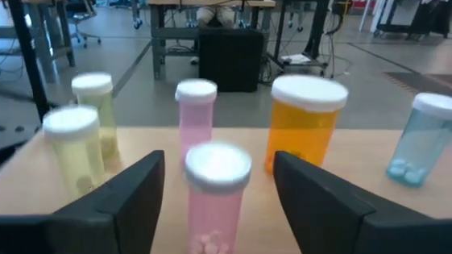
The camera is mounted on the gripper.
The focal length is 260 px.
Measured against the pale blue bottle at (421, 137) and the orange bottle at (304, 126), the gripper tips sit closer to the orange bottle.
